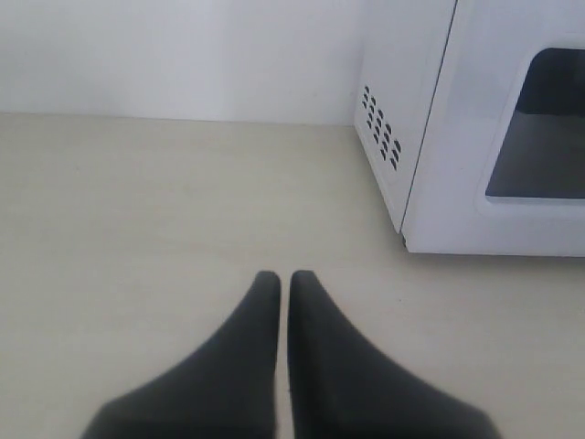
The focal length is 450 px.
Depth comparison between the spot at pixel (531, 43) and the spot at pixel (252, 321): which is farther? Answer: spot at pixel (531, 43)
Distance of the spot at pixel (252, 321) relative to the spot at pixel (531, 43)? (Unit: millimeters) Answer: 302
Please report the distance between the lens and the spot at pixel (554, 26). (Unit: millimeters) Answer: 296
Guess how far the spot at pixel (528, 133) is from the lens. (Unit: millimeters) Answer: 345
